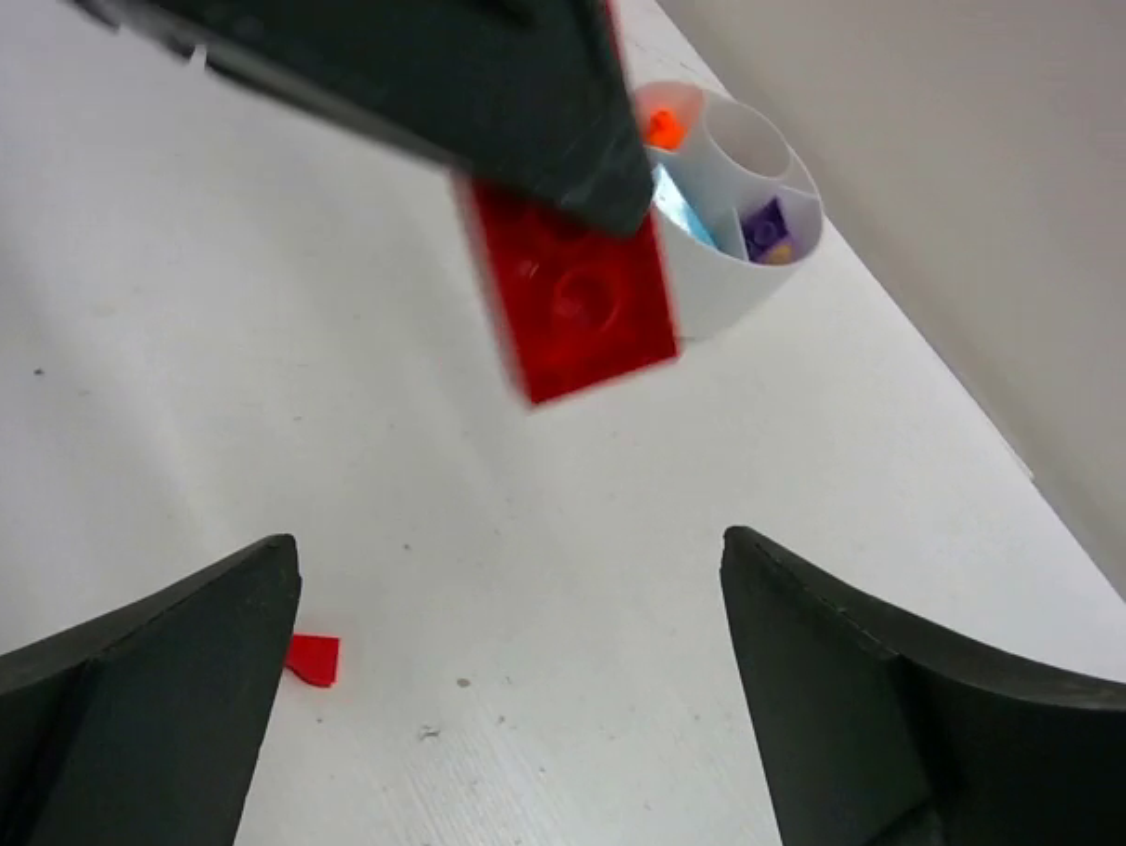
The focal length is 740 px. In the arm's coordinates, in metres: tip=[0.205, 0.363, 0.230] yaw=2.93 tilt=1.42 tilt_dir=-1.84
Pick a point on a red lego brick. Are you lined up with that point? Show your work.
Red lego brick: at (582, 315)
Going straight down, the gripper lands at: (343, 725)
Gap right in the image ≈ -0.004 m
Gap up in the image ≈ 0.026 m
Image right, in the arm's axes = (cos(yaw), sin(yaw)) = (cos(2.93), sin(2.93)) = (-0.978, 0.210)
Image up, in the arm's axes = (-sin(yaw), cos(yaw)) = (-0.210, -0.978)
Move = gap right × image right + gap up × image up = -0.004 × (-0.978, 0.210) + 0.026 × (-0.210, -0.978) = (-0.002, -0.026) m
Target = tip + move = (0.205, 0.363) + (-0.002, -0.026) = (0.203, 0.337) m
Distance to move = √((-0.002)² + (-0.026)²) = 0.026 m
Lined up (within 0.02 m)? 0.026 ≥ 0.02, so no
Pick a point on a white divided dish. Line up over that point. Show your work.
White divided dish: at (740, 185)
Going straight down, the gripper lands at: (343, 725)
Gap right in the image ≈ 0.163 m
Gap up in the image ≈ 0.276 m
Image right, in the arm's axes = (cos(yaw), sin(yaw)) = (cos(2.93), sin(2.93)) = (-0.978, 0.210)
Image up, in the arm's axes = (-sin(yaw), cos(yaw)) = (-0.210, -0.978)
Move = gap right × image right + gap up × image up = 0.163 × (-0.978, 0.210) + 0.276 × (-0.210, -0.978) = (-0.217, -0.236) m
Target = tip + move = (0.205, 0.363) + (-0.217, -0.236) = (-0.012, 0.127) m
Distance to move = √((-0.217)² + (-0.236)²) = 0.321 m
Already lined up (within 0.02 m)? 0.321 ≥ 0.02, so no
